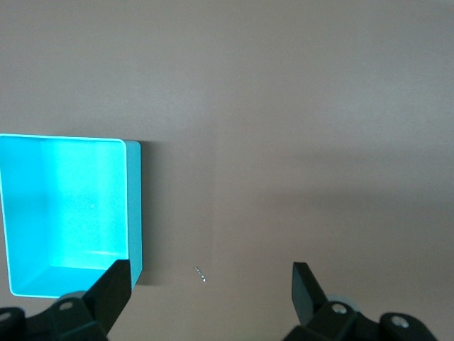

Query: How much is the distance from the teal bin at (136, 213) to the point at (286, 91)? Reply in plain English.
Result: distance from the teal bin at (136, 213) to the point at (286, 91) is roughly 40 centimeters
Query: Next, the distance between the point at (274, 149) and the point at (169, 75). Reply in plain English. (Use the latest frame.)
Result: The Euclidean distance from the point at (274, 149) to the point at (169, 75) measures 27 centimeters.
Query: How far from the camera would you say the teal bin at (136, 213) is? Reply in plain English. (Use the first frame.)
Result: The distance from the camera to the teal bin at (136, 213) is 57 centimeters.
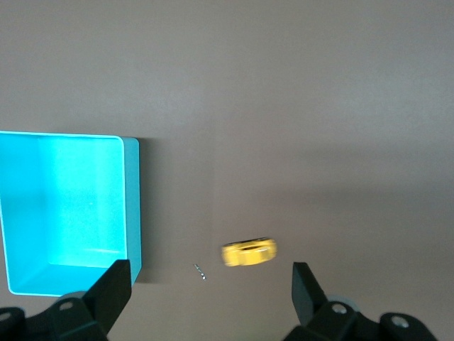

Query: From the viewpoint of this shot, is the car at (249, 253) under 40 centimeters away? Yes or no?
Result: no
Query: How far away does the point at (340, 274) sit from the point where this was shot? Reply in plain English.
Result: In camera coordinates, the point at (340, 274) has a depth of 62 centimeters.
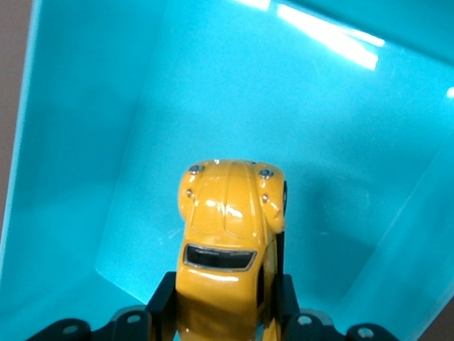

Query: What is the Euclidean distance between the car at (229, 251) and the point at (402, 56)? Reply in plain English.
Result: A straight line from the car at (229, 251) to the point at (402, 56) would be 17 centimeters long.
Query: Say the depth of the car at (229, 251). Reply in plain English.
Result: The z-distance from the camera to the car at (229, 251) is 14 centimeters.
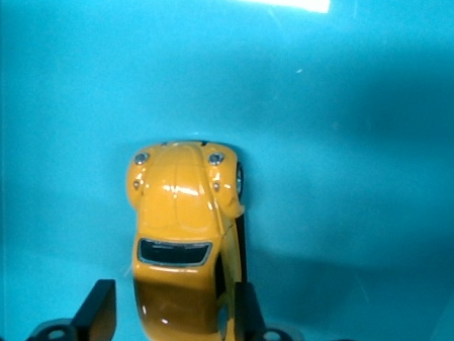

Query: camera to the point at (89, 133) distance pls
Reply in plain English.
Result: The range from the camera to the point at (89, 133) is 18 centimeters.
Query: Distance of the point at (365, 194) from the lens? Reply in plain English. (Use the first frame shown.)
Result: The distance between the camera and the point at (365, 194) comes out to 59 centimeters.
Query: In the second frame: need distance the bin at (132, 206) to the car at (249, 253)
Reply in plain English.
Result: A string stretched from the bin at (132, 206) to the car at (249, 253) would measure 26 centimeters.
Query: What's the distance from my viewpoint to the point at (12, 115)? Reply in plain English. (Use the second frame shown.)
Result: In camera coordinates, the point at (12, 115) has a depth of 58 centimeters.
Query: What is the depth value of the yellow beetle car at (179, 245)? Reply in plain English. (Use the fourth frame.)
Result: The yellow beetle car at (179, 245) lies at roughly 15 centimeters from the camera.
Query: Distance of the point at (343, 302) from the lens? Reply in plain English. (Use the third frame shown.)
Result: The depth of the point at (343, 302) is 26 centimeters.
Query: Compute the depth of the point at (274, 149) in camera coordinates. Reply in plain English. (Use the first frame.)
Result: Seen from the camera, the point at (274, 149) lies at a depth of 58 centimeters.
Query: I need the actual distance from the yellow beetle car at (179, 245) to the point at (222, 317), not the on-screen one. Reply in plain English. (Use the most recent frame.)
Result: From the yellow beetle car at (179, 245) to the point at (222, 317) it is 4 centimeters.
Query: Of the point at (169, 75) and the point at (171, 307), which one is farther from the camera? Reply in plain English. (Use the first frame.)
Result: Seen from the camera, of the point at (171, 307) and the point at (169, 75) the further one is the point at (171, 307).
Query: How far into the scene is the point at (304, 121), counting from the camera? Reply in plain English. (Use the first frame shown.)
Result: The z-distance from the camera to the point at (304, 121) is 57 centimeters.
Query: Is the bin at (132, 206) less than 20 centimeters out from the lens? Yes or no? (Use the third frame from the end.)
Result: no
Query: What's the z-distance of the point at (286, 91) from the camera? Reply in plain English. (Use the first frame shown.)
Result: In camera coordinates, the point at (286, 91) has a depth of 56 centimeters.
